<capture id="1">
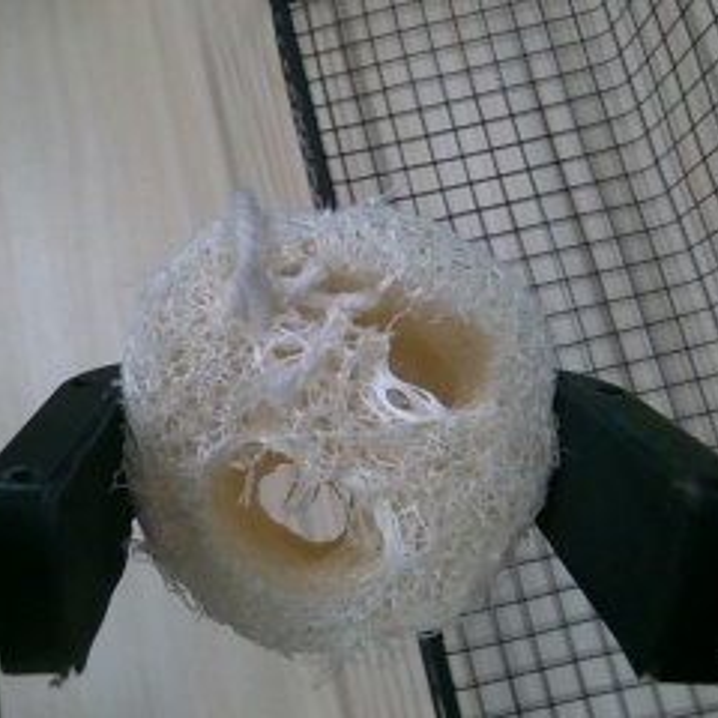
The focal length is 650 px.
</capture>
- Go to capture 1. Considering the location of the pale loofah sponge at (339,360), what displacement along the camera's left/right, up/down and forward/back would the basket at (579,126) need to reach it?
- Left: 127 mm, down: 101 mm, back: 209 mm
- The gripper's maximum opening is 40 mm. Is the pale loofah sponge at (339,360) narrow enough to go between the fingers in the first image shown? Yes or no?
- No
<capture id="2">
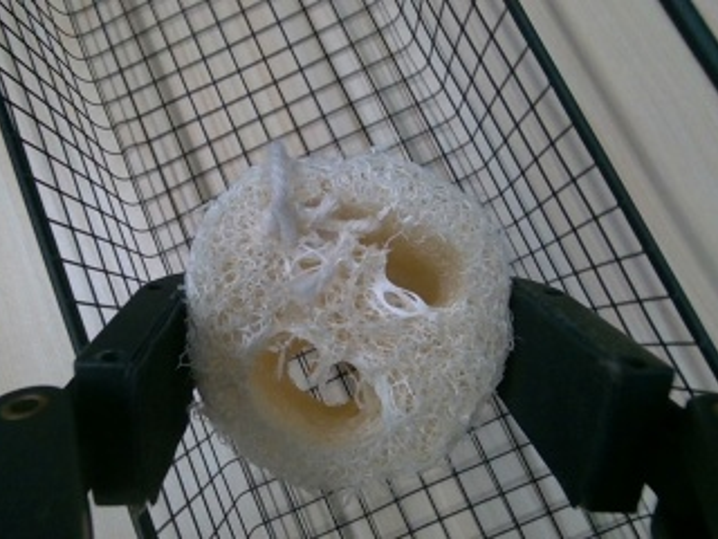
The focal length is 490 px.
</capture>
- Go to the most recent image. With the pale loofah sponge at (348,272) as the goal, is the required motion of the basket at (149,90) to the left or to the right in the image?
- Right
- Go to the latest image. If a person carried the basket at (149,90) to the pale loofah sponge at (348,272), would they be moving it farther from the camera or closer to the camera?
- Closer
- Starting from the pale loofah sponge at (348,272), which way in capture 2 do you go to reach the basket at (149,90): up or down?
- Up
